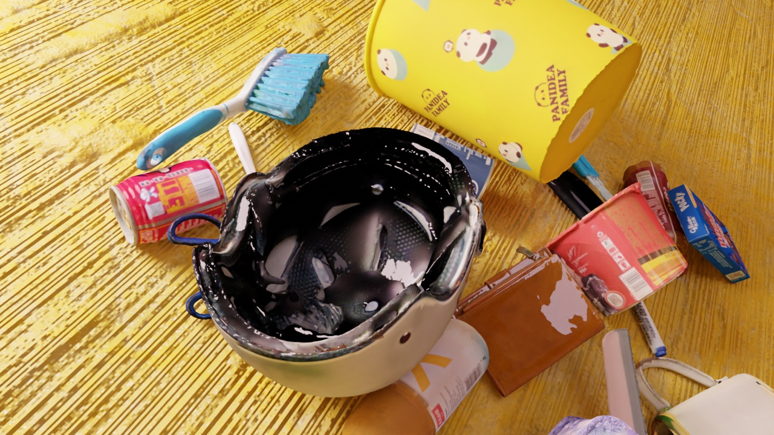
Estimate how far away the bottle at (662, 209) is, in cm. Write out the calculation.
Opposite edges: (623, 173), (686, 241)
Physical size parallel to the image plane ≈ 12.8 cm
Size in pixels = √((686 - 623)² + (241 - 173)²) = 93 px
Focal length ≈ 550 px
Depth = focal length · physical size / size in pixels = 550 · 12.8 / 93 = 75.7 cm
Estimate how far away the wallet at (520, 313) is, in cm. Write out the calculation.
Opposite edges: (487, 373), (592, 304)
Physical size parallel to the image plane ≈ 13.1 cm
Size in pixels = √((592 - 487)² + (373 - 304)²) = 126 px
Depth = focal length · physical size / size in pixels = 550 · 13.1 / 126 = 57.2 cm
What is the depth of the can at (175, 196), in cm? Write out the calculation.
Opposite edges: (115, 218), (222, 182)
Physical size parallel to the image plane ≈ 11.0 cm
Size in pixels = √((222 - 115)² + (218 - 182)²) = 113 px
Depth = focal length · physical size / size in pixels = 550 · 11.0 / 113 = 53.5 cm
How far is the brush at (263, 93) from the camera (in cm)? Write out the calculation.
Opposite edges: (145, 169), (302, 54)
Physical size parallel to the image plane ≈ 22.3 cm
Size in pixels = √((302 - 145)² + (169 - 54)²) = 195 px
Depth = focal length · physical size / size in pixels = 550 · 22.3 / 195 = 62.9 cm
